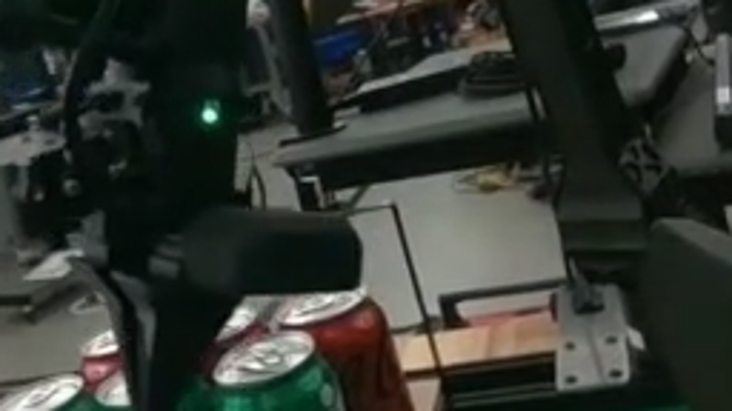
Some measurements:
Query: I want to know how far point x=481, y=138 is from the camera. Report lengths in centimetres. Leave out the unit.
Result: 104.9
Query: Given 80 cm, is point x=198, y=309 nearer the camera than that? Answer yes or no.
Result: Yes.
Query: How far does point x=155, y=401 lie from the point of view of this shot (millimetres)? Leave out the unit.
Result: 394
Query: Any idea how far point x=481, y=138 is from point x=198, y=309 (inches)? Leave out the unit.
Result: 27.5
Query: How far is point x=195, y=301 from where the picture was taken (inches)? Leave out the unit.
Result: 15.2
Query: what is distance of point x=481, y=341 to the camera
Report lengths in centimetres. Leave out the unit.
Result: 82.0
